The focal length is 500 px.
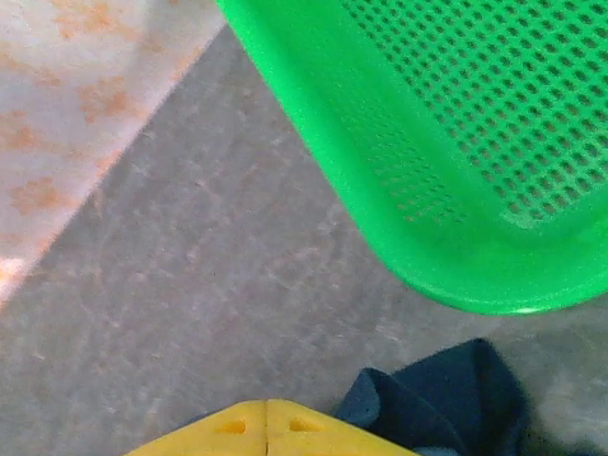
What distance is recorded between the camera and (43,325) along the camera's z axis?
21.29 inches

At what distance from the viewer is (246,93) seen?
0.410 metres

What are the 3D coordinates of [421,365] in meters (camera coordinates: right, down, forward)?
(0.066, 0.078, 0.284)

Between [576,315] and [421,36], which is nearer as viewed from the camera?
[576,315]

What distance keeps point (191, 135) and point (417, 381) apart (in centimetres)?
28.7

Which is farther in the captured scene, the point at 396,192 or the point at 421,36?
the point at 421,36

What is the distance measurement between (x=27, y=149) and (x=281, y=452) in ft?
1.607

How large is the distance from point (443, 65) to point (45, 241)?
1.548ft

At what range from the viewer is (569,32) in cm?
27.4

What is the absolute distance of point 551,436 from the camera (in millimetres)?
259

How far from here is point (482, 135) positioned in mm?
297

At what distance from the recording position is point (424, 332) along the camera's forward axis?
0.992ft

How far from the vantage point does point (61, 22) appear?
0.389 m

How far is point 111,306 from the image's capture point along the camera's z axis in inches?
18.72

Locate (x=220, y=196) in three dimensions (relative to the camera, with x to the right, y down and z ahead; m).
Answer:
(-0.070, -0.026, 0.411)

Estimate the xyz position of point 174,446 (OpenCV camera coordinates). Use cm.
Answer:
(-1.9, 3.2, 7.1)

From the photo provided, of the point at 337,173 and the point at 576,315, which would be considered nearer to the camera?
the point at 337,173

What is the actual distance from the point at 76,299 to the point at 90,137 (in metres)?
0.170

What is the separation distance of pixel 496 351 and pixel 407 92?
16.5 centimetres

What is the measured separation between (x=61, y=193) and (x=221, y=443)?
0.526 m

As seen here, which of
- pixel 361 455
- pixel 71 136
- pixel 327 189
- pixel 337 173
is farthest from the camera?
pixel 71 136

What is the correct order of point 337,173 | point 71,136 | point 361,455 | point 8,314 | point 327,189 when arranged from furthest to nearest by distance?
point 8,314, point 71,136, point 327,189, point 337,173, point 361,455

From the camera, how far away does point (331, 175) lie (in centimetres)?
23.4
